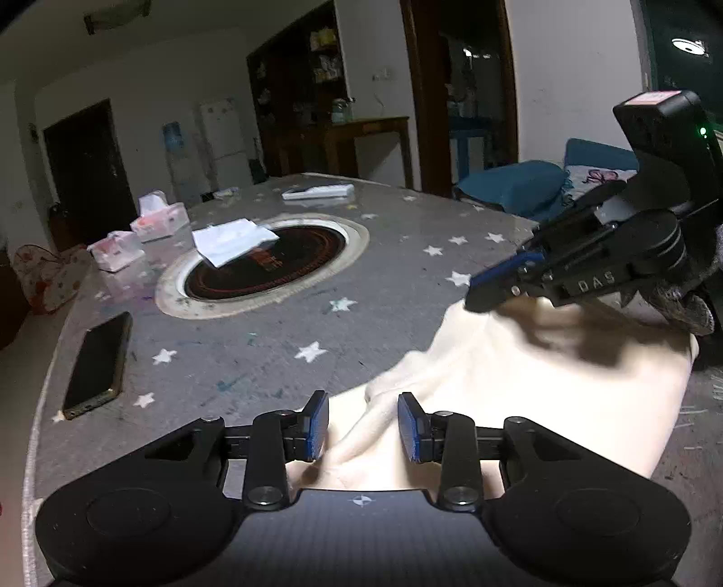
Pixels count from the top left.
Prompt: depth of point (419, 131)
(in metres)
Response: 2.231 metres

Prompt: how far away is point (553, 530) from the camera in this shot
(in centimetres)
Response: 4.4 centimetres

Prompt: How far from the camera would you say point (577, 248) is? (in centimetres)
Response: 15.5 centimetres

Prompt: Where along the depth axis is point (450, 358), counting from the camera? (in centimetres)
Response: 19.4 centimetres

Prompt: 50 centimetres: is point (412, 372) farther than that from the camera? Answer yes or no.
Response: no

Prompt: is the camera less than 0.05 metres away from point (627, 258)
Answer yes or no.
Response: no

